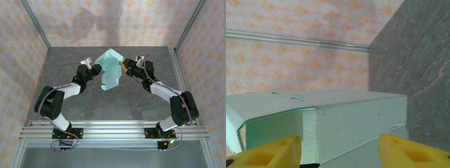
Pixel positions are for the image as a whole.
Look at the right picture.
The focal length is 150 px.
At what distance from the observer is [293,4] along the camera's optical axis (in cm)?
54.7

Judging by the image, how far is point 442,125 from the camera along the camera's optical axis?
12.16 inches

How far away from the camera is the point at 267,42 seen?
2.525 feet

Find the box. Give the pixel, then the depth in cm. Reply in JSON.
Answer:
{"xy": [356, 125], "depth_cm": 12.8}

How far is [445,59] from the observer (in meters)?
0.31

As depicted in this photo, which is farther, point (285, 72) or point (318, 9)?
point (285, 72)

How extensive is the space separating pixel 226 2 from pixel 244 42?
0.729 ft

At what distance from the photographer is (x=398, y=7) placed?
20.72 inches

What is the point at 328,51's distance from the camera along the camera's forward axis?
2.658ft

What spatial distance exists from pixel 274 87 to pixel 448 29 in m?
0.69

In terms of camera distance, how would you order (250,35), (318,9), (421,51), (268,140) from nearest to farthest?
(268,140) → (421,51) → (318,9) → (250,35)

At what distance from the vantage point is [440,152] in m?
0.07

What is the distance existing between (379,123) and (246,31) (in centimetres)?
82.3

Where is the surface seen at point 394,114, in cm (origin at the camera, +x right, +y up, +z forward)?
(6.6, -3.5, 17.8)

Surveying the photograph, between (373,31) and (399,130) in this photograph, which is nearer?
(399,130)

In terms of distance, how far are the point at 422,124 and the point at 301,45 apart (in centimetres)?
65.5

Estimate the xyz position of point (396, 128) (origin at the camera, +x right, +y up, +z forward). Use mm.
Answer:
(71, -55, 184)

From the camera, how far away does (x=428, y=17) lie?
0.37 meters
